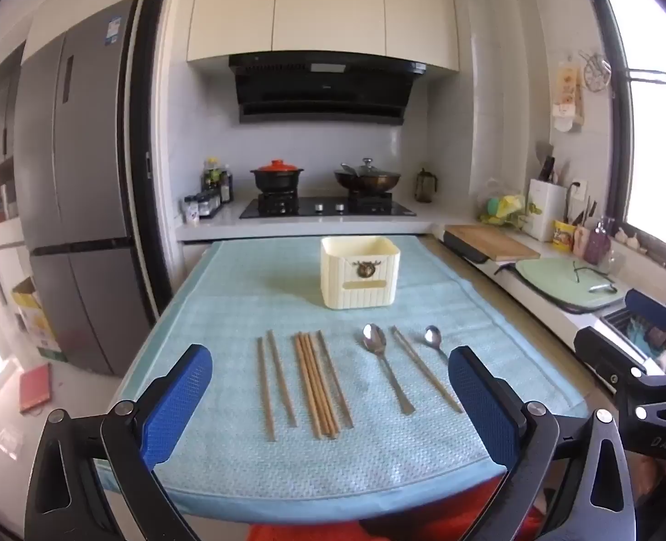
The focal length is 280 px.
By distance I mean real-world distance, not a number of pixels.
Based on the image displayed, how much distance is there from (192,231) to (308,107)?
0.84 m

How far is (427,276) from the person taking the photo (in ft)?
2.50

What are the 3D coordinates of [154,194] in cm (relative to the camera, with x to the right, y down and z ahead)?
(-62.9, -26.8, 82.8)

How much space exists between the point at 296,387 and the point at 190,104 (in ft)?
4.13

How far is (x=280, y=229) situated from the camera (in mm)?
1016

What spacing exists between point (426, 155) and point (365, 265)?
1247mm

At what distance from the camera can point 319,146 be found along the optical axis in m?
1.44

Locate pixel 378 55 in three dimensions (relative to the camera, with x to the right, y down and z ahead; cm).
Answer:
(20.2, -93.1, 95.6)

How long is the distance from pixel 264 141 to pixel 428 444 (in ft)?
4.95

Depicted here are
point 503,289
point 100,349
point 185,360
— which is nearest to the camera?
point 185,360

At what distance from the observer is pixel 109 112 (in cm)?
67.3

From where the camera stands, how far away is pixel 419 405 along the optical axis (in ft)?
1.20

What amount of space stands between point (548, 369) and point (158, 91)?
1.31 m

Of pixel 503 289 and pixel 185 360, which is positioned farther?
pixel 503 289

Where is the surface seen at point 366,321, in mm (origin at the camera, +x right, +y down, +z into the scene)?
(67, 104, 566)

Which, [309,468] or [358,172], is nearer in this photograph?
[309,468]

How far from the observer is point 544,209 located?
88.9 cm

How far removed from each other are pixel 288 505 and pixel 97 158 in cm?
120.6

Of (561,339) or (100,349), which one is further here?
(100,349)

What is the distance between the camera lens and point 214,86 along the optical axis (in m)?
1.21

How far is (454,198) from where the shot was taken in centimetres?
127.7

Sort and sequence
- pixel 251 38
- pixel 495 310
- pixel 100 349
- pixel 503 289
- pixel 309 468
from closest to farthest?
pixel 309 468, pixel 495 310, pixel 503 289, pixel 251 38, pixel 100 349

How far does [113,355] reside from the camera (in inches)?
42.79
